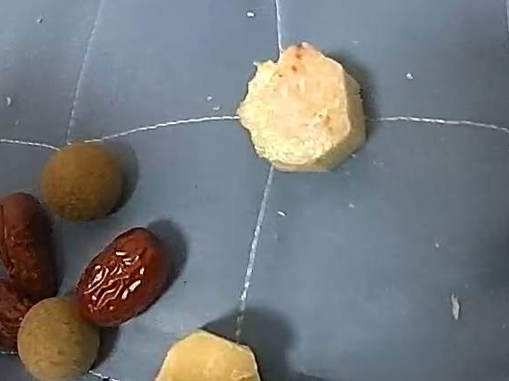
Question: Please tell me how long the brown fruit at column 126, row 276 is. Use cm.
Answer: 2.8 cm

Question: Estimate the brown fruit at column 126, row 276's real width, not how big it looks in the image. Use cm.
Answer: 1.8 cm

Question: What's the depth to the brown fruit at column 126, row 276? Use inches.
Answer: 5.3 in

